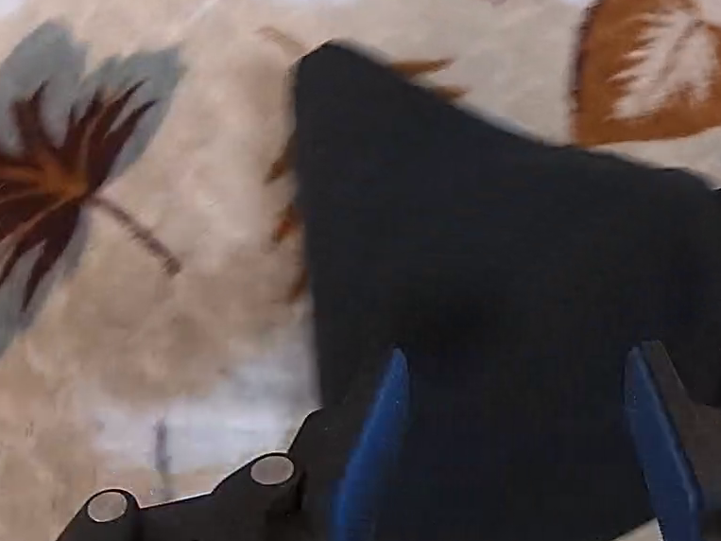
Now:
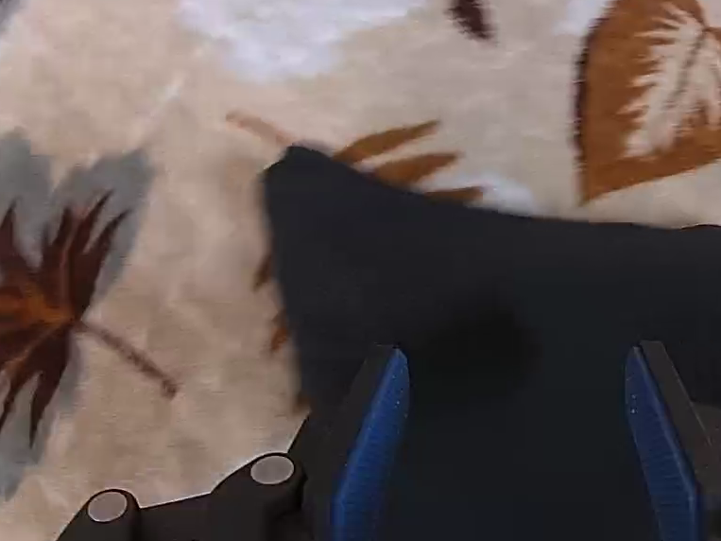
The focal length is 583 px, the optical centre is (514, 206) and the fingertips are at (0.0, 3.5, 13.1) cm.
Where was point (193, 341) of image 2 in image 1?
[200, 225]
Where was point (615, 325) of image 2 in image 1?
[600, 265]
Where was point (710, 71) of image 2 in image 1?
[697, 57]
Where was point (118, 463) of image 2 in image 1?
[110, 334]
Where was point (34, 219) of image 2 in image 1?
[63, 99]
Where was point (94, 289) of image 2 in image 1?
[112, 167]
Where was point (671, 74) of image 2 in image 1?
[661, 53]
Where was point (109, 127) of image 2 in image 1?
[147, 26]
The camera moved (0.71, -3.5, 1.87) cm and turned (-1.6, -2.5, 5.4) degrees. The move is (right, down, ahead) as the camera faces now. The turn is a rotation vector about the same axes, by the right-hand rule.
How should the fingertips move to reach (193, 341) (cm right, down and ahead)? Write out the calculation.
Match in image 1: (200, 225)
Lens distortion: too large to triangulate
Depth ≈ 17.5 cm
Right of the camera ≈ -11.1 cm
Down from the camera ≈ 4.6 cm
Offset = (right, down, depth) - fingertips = (-11.1, 4.6, 17.5) - (0.0, 3.5, 13.1) = (-11.1, 1.1, 4.4) cm
Between the fingers? no
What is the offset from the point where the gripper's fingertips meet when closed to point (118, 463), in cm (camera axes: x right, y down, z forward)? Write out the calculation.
Match in image 1: (110, 334)
Lens distortion: too large to triangulate
Depth ≈ 15.0 cm
Right of the camera ≈ -13.5 cm
Down from the camera ≈ 8.7 cm
Offset = (right, down, depth) - fingertips = (-13.5, 8.7, 15.0) - (0.0, 3.5, 13.1) = (-13.5, 5.2, 1.9) cm
Between the fingers? no
